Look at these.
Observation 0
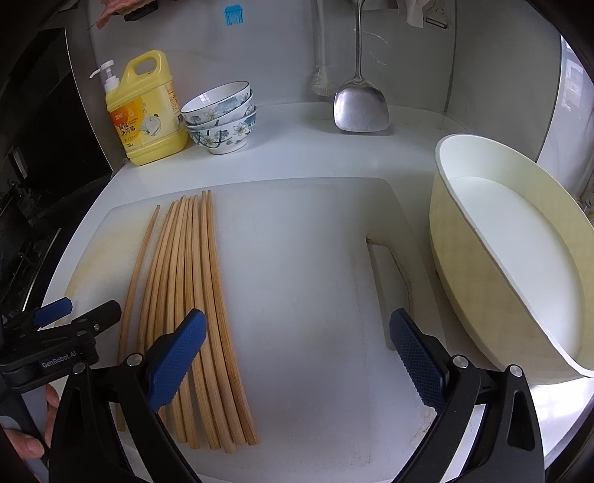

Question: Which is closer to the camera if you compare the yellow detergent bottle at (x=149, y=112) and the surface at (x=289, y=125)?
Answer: the yellow detergent bottle at (x=149, y=112)

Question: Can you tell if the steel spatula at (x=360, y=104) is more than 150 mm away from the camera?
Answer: yes

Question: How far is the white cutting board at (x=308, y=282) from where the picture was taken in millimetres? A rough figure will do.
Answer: 163 mm

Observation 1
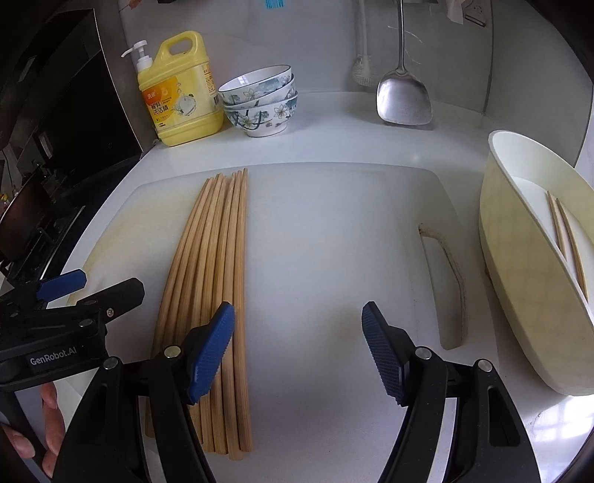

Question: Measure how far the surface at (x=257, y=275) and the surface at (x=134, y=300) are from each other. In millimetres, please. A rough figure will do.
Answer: 85 mm

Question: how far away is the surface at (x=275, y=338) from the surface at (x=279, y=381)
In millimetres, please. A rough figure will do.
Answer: 25 mm

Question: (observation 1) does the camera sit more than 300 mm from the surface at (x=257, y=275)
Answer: no

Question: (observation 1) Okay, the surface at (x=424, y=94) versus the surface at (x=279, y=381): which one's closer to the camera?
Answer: the surface at (x=279, y=381)

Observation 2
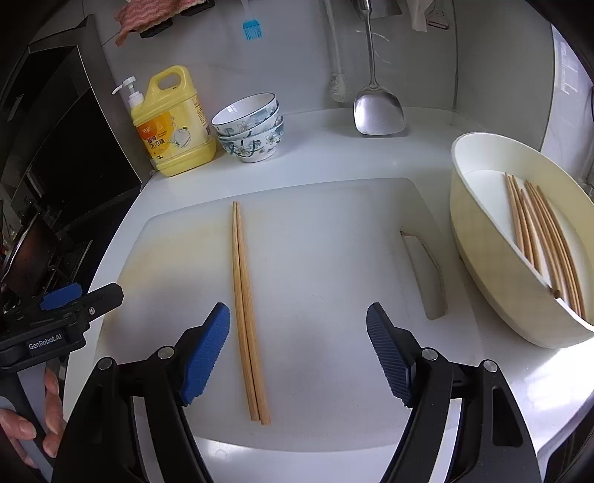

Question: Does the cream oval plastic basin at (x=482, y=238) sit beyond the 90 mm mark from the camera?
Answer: yes

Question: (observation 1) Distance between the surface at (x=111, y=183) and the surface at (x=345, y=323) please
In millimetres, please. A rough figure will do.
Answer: 514 mm

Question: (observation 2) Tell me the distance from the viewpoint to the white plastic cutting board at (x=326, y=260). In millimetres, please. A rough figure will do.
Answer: 201 mm

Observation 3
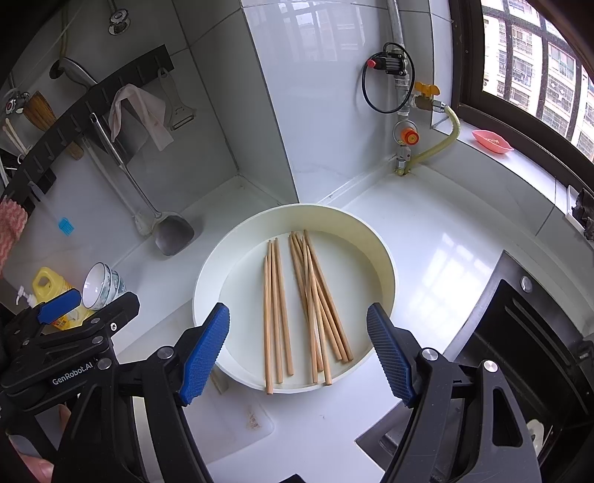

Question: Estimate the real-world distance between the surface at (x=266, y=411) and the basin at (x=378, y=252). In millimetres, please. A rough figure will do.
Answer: 279 mm

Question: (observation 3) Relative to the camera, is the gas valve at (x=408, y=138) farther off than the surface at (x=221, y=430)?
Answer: yes

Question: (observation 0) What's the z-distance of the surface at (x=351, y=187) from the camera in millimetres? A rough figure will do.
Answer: 231 mm

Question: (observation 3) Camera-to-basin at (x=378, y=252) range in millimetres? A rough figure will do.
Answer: 317 mm

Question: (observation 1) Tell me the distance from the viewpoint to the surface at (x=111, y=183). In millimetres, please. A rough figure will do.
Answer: 346 mm

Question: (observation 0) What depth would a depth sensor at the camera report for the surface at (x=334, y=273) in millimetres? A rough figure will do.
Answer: 167 mm

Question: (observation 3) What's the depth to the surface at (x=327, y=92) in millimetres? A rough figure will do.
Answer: 288 mm

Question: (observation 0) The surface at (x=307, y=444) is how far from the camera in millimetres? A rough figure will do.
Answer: 97 mm

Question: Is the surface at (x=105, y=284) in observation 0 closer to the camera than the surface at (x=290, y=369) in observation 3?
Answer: yes

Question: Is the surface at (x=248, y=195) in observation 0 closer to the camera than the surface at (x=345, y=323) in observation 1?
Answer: no

